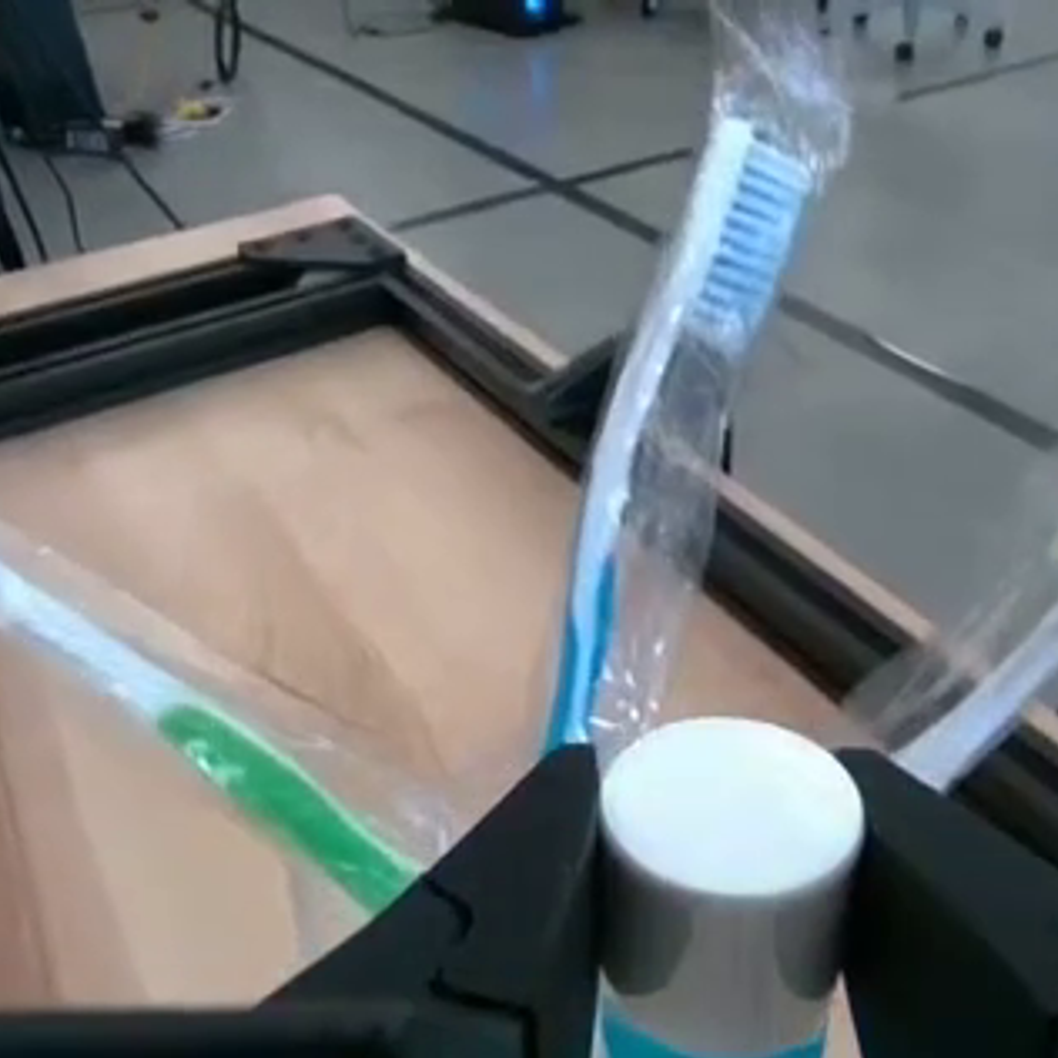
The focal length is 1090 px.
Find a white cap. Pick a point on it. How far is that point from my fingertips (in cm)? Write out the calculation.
Where the fingertips would meet: at (718, 789), depth: about 10.9 cm
White cap: at (728, 801), depth: about 9.4 cm
Forward = object depth - fingertip depth = 9.4 - 10.9 = -1.5 cm
Right of the fingertips: about -0.1 cm
Down from the fingertips: about -0.1 cm
Distance = sqrt(forward^2 + right^2 + down^2) = sqrt((-1.5)^2 + (-0.1)^2 + (-0.1)^2) = 1.5 cm
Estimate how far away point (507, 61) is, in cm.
412.5
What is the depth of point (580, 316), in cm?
243.0
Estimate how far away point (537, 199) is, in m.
3.001
